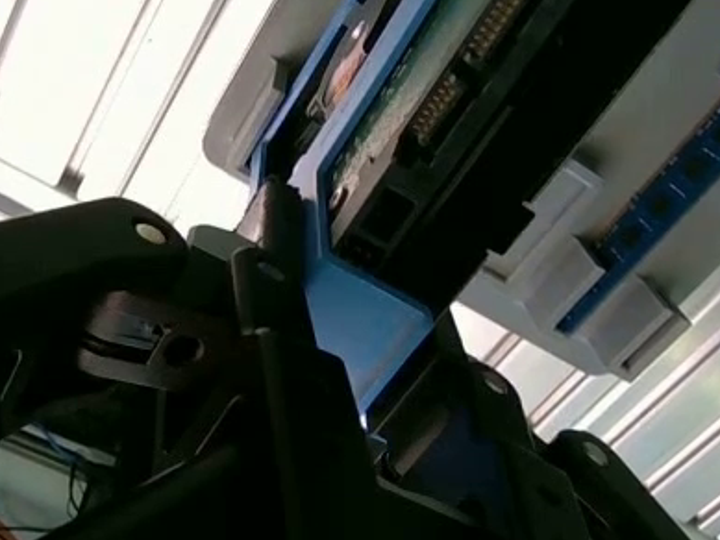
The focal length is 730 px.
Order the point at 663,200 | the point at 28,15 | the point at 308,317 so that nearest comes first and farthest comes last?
the point at 308,317
the point at 28,15
the point at 663,200

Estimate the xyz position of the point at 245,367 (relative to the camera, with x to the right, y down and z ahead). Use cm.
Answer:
(-1.5, 1.3, 9.3)

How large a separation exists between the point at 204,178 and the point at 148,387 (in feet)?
0.629

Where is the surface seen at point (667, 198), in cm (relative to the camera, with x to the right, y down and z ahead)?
(11.2, -2.6, 28.4)

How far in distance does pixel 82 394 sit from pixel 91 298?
0.66 inches

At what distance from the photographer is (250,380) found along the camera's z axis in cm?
9.0

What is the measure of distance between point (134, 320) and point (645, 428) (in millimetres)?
320

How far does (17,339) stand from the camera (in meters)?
0.087

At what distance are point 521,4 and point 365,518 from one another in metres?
0.078

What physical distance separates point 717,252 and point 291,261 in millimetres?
243

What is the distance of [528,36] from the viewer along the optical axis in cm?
11.4

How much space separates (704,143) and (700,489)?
0.197 meters

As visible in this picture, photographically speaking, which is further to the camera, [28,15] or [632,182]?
[632,182]

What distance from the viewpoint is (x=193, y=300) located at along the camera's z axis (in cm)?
10.9

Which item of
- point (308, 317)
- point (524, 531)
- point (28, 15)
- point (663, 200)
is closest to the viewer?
point (524, 531)

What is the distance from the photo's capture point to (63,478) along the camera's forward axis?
1226 millimetres

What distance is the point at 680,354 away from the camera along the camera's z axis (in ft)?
1.131

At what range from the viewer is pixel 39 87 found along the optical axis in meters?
0.270

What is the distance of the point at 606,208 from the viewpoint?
29.7cm

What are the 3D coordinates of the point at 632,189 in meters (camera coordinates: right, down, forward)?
(0.103, -0.030, 0.294)

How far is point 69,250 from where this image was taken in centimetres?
9.5

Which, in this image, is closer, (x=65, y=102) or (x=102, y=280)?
(x=102, y=280)

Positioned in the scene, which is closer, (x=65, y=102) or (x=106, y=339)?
(x=106, y=339)
